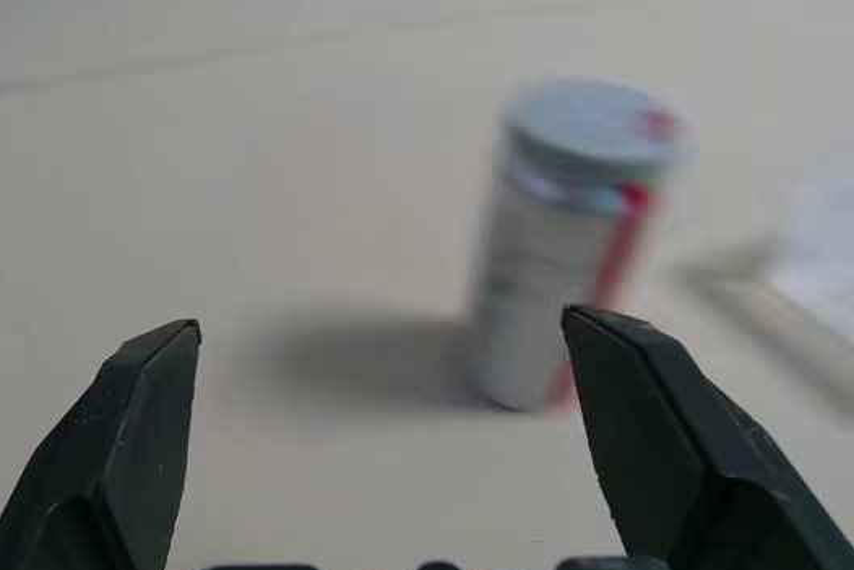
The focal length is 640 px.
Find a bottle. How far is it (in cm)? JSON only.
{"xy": [572, 246], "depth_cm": 18.6}
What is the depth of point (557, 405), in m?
0.25
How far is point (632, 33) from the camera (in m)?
0.52
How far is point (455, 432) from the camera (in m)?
0.24
